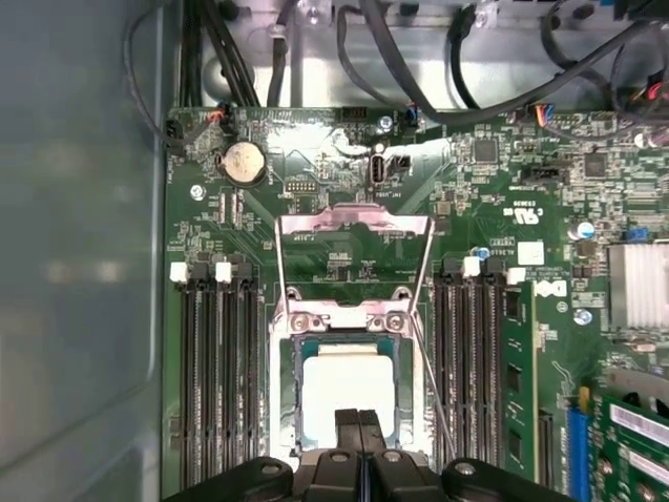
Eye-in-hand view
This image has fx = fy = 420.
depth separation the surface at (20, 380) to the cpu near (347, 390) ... 0.087 meters.
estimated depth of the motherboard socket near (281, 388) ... 0.202 meters.
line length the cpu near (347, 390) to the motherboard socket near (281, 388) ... 0.032 meters.
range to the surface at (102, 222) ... 0.153 meters.
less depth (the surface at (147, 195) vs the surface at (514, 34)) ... The surface at (147, 195).
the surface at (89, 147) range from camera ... 0.144 meters.
